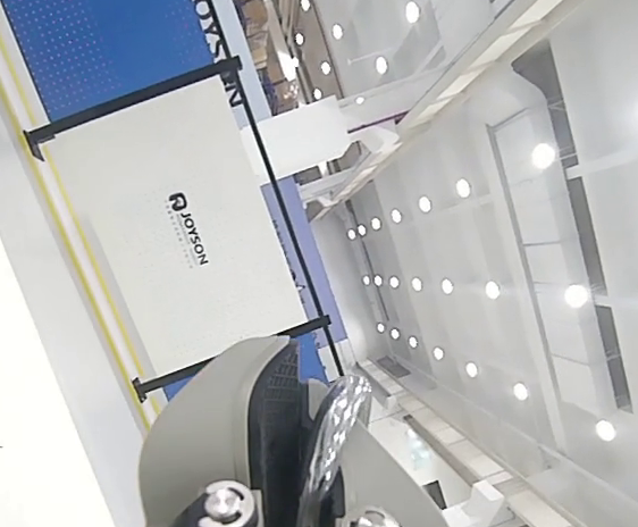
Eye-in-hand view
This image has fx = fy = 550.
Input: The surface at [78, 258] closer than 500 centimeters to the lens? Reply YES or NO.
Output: YES
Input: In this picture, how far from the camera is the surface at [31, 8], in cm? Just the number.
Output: 284.1
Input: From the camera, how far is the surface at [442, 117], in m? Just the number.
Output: 7.059
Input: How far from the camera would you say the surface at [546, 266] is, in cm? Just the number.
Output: 583.7
